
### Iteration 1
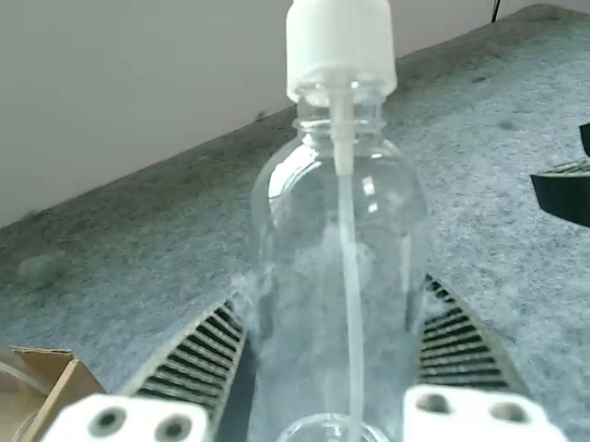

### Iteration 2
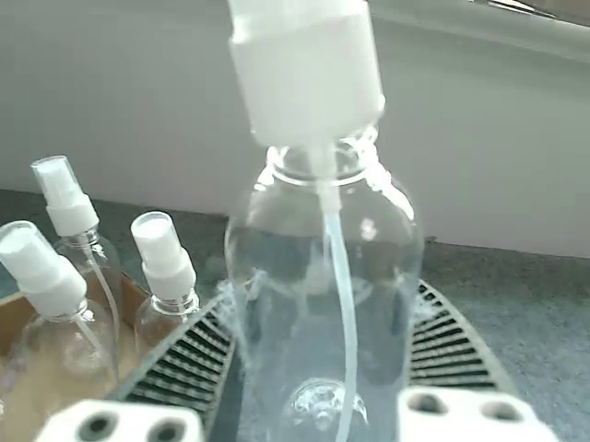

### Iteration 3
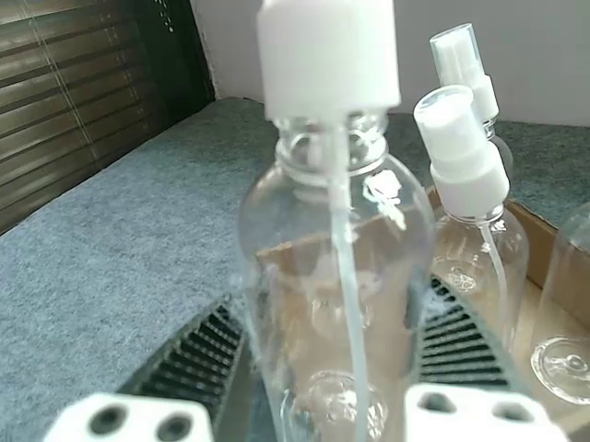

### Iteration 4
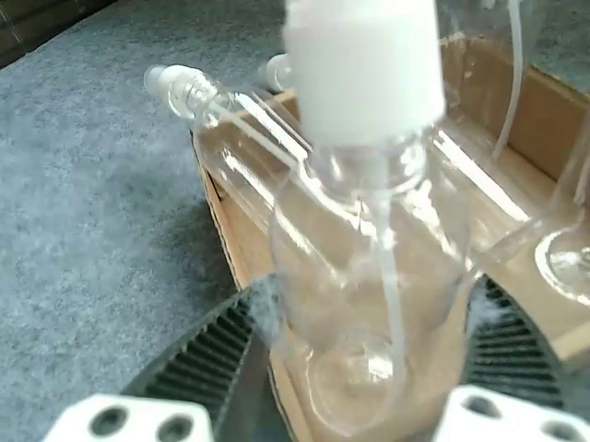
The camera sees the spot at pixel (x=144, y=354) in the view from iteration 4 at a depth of 0.178 m.
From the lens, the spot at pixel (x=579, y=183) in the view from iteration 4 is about 0.187 m away.
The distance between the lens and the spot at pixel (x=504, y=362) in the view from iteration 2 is 0.358 m.
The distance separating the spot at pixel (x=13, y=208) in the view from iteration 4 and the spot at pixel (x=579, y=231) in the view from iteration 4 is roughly 0.307 m.
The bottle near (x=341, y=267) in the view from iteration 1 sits 0.097 m from the camera.
